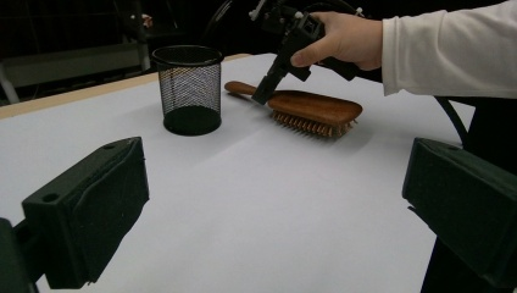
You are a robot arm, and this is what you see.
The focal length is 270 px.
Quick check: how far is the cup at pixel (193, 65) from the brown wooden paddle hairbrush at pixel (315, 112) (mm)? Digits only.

172

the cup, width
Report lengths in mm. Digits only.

76

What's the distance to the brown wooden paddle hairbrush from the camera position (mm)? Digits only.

367

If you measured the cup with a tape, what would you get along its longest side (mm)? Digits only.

124

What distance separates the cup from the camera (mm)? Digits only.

307

